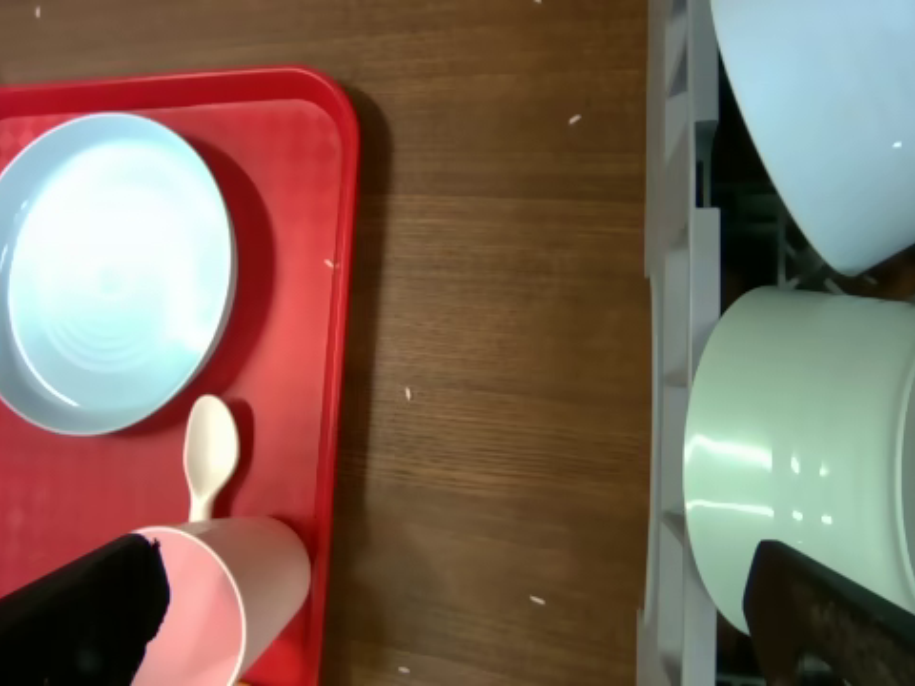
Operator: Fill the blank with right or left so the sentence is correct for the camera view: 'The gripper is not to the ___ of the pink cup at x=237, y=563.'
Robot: left
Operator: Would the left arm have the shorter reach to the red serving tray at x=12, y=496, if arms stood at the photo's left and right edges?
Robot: yes
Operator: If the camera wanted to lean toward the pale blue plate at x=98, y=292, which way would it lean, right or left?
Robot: left
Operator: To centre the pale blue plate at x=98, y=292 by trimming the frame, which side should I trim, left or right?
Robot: right
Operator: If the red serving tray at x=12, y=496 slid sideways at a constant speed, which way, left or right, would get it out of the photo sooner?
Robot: left
